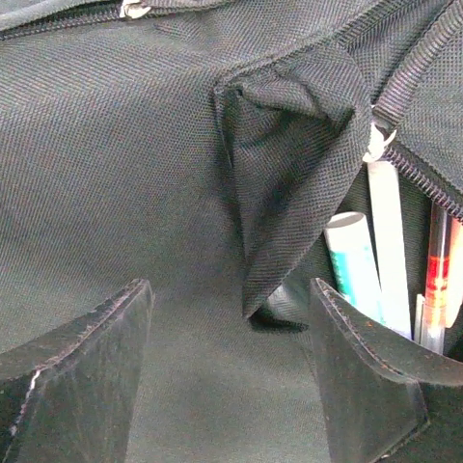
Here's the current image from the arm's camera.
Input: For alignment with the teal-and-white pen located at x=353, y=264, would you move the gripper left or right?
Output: right
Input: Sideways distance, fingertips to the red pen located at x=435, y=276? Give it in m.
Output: right by 0.097 meters
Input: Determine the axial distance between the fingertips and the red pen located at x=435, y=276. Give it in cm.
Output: 3.2 centimeters
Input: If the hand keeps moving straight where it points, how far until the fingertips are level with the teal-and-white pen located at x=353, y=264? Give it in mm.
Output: 29 millimeters
